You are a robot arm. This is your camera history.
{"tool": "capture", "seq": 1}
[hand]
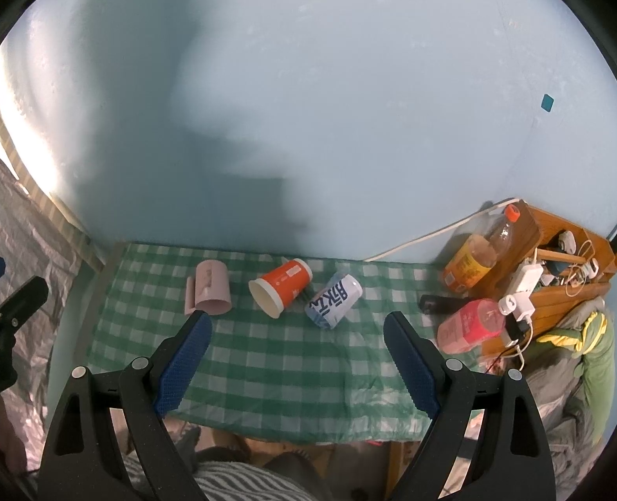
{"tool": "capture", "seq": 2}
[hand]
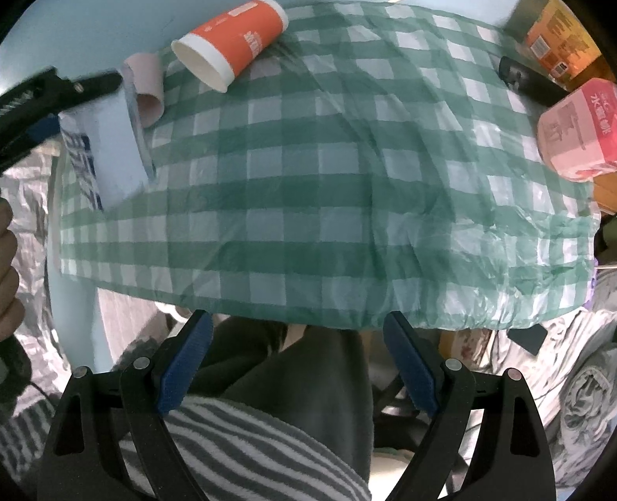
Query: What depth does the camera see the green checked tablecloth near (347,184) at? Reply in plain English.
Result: It's 20.4 cm away.
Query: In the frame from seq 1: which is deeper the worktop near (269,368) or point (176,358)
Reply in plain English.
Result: The worktop near (269,368).
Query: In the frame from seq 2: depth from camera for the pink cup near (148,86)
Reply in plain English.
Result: Maybe 18.3 cm.
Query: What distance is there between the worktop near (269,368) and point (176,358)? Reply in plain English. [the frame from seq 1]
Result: approx 38.0 cm
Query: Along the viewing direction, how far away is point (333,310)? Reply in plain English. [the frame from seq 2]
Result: 21.4 cm from the camera.
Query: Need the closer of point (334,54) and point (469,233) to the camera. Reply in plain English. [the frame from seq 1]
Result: Should be point (334,54).
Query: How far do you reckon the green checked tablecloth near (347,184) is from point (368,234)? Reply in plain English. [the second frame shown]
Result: About 4.7 cm.
